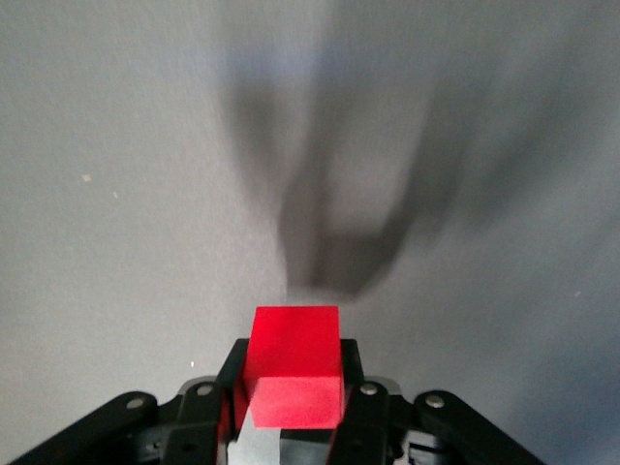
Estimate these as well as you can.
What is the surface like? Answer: It is a plain, smooth grey surface with a few tiny specks and a blurry shadow.
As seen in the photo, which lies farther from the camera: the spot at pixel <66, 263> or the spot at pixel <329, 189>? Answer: The spot at pixel <66, 263>.
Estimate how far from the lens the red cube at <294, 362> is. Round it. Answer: Approx. 13 centimetres.
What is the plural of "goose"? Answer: Geese
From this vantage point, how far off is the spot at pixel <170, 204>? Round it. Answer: Approx. 17 centimetres.
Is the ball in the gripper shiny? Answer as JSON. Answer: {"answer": "The gripper is holding a block, not a ball."}
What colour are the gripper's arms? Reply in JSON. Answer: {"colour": "black"}
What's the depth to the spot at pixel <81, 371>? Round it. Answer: Approx. 24 centimetres.
